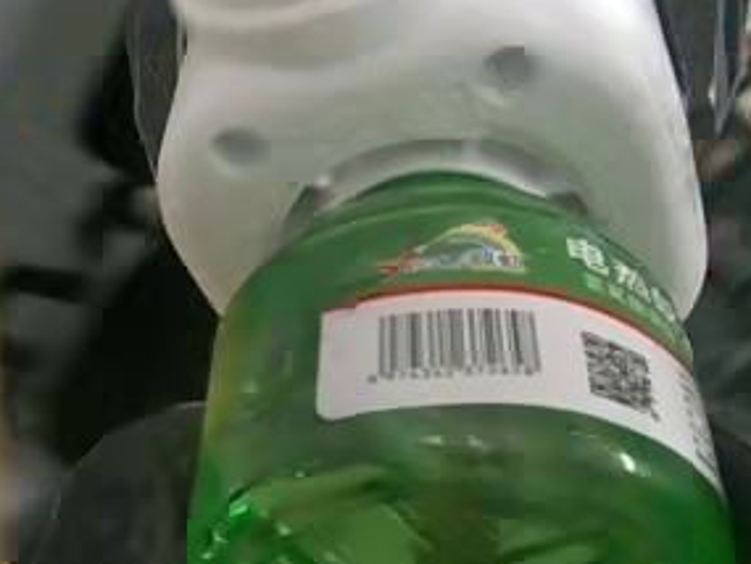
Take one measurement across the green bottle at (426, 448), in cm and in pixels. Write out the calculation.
True size ~ 3.6 cm
Opposite edges: (198, 448), (710, 448)
Size in pixels = 710 - 198 = 512 px
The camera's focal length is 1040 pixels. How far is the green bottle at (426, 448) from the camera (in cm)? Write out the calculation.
Distance from the camera = focal length * true size / size in pixels = 1040 * 3.6 / 512 = 7.3 cm
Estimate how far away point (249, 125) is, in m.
0.095
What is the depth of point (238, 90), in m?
0.094
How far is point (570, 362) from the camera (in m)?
0.070
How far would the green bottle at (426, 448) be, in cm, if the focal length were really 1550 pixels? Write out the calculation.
Distance from the camera = focal length * true size / size in pixels = 1550 * 3.6 / 512 = 10.9 cm
